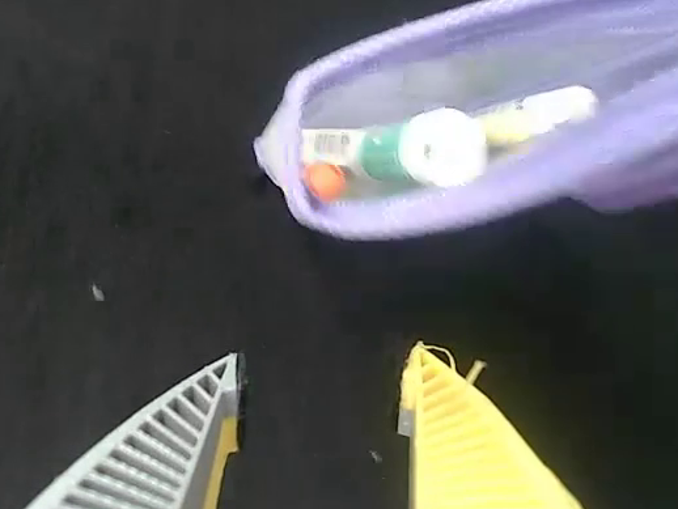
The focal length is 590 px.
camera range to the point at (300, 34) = 33.7 centimetres
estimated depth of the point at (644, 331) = 32.4 centimetres
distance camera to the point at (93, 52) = 32.3 centimetres
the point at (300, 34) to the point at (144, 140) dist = 10.6 centimetres
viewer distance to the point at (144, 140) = 31.5 centimetres
